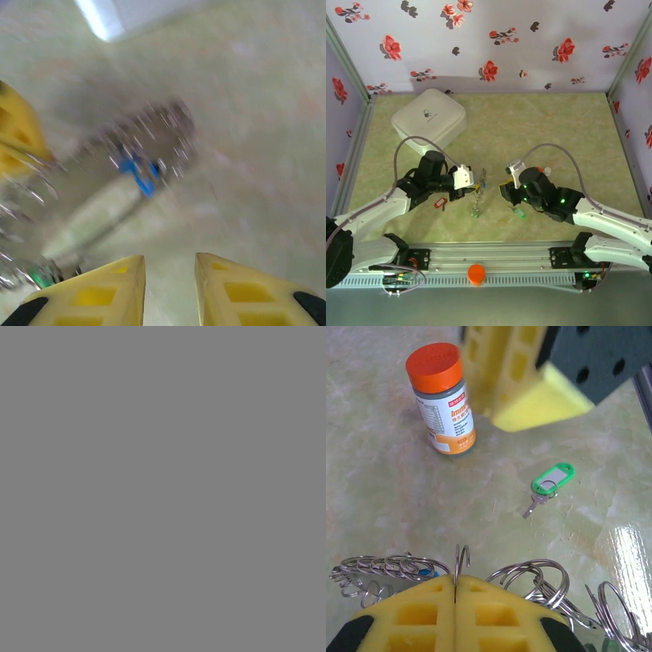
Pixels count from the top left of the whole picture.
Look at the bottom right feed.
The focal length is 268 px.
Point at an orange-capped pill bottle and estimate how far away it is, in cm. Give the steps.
Pixel: (443, 401)
Edges: (429, 344), (453, 454)
Span in pixels = √((453 − 429)² + (454 − 344)²) = 113 px
Real span ≈ 11.3 cm
Depth = focal length × real span / span in pixels = 268 × 11.3 / 113 = 26.8 cm
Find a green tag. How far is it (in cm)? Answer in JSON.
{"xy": [551, 479], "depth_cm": 26.7}
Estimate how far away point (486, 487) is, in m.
0.280
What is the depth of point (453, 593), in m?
0.076
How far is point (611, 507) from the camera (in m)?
0.241
